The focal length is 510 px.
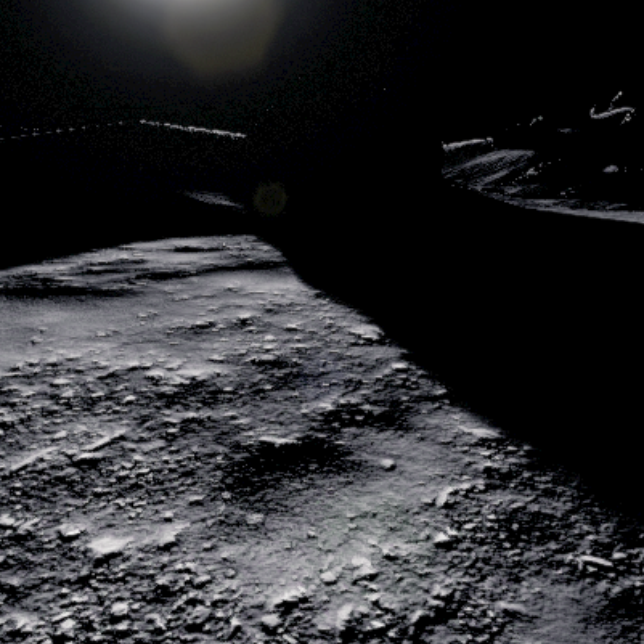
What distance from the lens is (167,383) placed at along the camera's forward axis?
2313 mm

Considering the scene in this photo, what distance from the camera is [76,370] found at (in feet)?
7.93

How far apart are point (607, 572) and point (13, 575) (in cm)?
146

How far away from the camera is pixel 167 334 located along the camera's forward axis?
289 cm

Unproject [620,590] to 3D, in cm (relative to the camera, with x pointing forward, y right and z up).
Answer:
(131, 70, -62)

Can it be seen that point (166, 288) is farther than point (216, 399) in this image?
Yes

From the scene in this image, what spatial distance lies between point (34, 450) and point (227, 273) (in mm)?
2733

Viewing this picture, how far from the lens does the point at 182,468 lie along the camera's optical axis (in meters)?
1.72

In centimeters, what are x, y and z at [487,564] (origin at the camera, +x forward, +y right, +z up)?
(138, 41, -60)

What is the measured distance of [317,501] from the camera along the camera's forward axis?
1588 mm

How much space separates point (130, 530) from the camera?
1.44 meters

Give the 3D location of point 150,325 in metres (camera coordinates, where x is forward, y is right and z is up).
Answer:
(3.04, -1.04, -0.01)

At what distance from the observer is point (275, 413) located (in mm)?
2078

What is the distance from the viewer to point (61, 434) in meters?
1.89

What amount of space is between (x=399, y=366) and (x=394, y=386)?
22cm

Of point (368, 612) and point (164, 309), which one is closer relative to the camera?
point (368, 612)

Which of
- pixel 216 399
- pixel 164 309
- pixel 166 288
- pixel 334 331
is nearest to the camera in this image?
pixel 216 399

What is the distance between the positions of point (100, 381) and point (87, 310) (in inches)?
46.3

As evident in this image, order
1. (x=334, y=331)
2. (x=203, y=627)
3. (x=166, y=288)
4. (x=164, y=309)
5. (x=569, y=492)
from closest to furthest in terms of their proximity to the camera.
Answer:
(x=203, y=627) < (x=569, y=492) < (x=334, y=331) < (x=164, y=309) < (x=166, y=288)

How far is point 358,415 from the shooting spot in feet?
6.84

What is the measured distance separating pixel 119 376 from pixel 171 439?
643 mm

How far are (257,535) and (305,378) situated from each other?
1007mm

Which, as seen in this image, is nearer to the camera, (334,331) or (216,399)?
(216,399)
